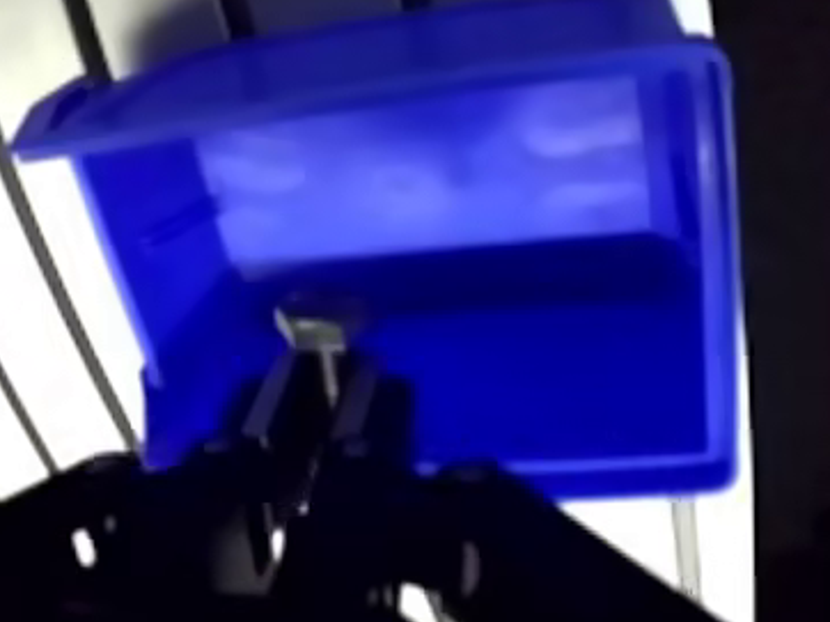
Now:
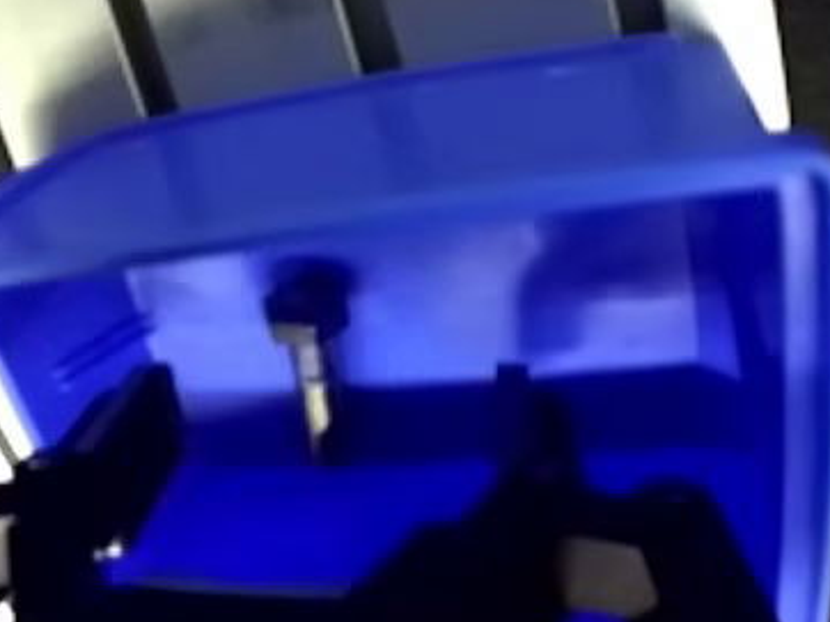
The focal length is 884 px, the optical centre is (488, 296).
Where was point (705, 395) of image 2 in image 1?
[652, 260]
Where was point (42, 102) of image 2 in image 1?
[139, 26]
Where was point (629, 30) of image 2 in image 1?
out of view
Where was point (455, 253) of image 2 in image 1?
[467, 144]
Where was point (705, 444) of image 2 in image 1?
[656, 296]
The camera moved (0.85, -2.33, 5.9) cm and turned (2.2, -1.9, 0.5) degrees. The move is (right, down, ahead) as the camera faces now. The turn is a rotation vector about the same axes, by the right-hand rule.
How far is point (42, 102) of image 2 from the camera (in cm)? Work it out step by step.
Match in image 1: (139, 26)
Lens distortion: too large to triangulate
Depth by eye ≈ 17.8 cm
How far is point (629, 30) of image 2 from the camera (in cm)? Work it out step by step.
Match in image 1: out of view, so can't triangulate
Depth by eye ≈ 15.8 cm
